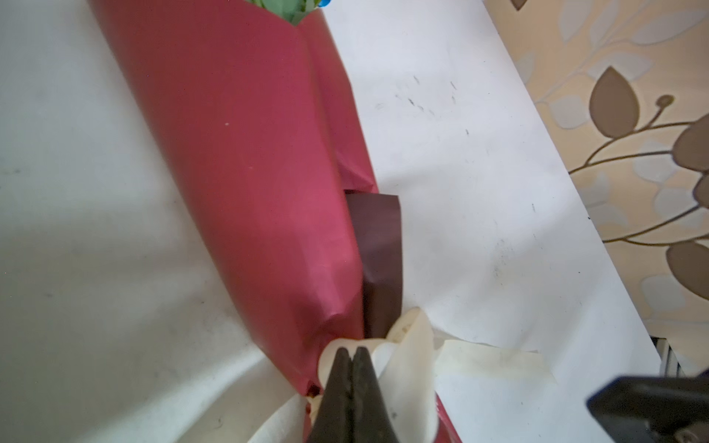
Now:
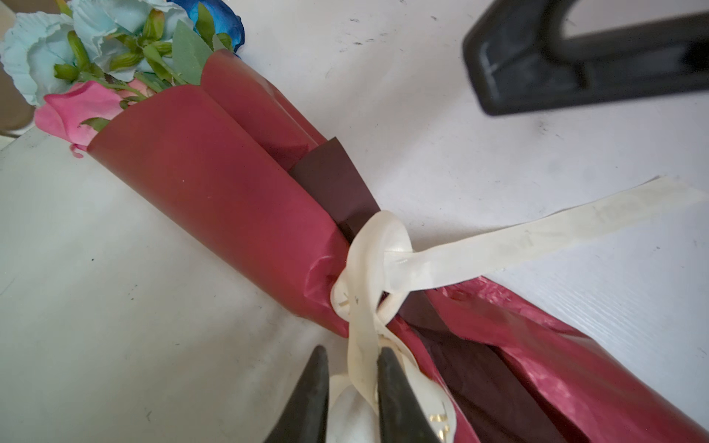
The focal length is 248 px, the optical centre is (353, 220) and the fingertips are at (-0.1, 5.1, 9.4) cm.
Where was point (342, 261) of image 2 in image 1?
[351, 324]
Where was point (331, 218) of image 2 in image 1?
[362, 275]
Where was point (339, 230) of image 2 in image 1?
[362, 290]
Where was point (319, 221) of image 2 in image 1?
[353, 273]
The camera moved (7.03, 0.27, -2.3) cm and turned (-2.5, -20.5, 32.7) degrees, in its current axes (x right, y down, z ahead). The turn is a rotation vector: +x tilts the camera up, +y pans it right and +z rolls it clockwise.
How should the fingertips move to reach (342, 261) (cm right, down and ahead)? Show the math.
Match in image 1: (351, 324)
Lens distortion: small
With the camera's turn undone = (351, 324) rotated by (2.5, 20.5, -32.7) degrees = (499, 279)
Shift in x = 499 − 342 = 157 px
Pixels from centre = 499 − 353 = 146 px
Depth = (focal length × move right − pixels from centre × move ahead) / shift = (248 × 7.03 − 146 × (-2.3)) / 157 = (1743.44 − (-335.8)) / 157 = 2079.24 / 157 = 13.2 cm
Right of the camera ≈ -0.6 cm
Down from the camera ≈ 2.0 cm
Offset = (right, down, depth) − fingertips = (-0.6, 2.0, 13.2) − (-0.1, 5.1, 9.4) = (-0.5, -3.1, 3.8) cm
Between the fingers? no
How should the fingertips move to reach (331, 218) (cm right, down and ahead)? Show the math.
Match in image 1: (362, 275)
Lens distortion: small
With the camera's turn undone = (362, 275) rotated by (2.5, 20.5, -32.7) degrees = (480, 228)
Shift in x = 480 − 331 = 149 px
Pixels from centre = 480 − 353 = 127 px
Depth = (focal length × move right − pixels from centre × move ahead) / shift = (248 × 7.03 − 127 × (-2.3)) / 149 = (1743.44 − (-292.1)) / 149 = 2035.54 / 149 = 13.7 cm
Right of the camera = (x − centre x) × depth / focal length = (331 − 353) × 13.7 / 248 = -1.2 cm
Down from the camera = (y − centre y) × depth / focal length = (218 − 220) × 13.7 / 248 = -0.1 cm
Offset = (right, down, depth) − fingertips = (-1.2, -0.1, 13.7) − (-0.1, 5.1, 9.4) = (-1.1, -5.2, 4.3) cm
Between the fingers? no
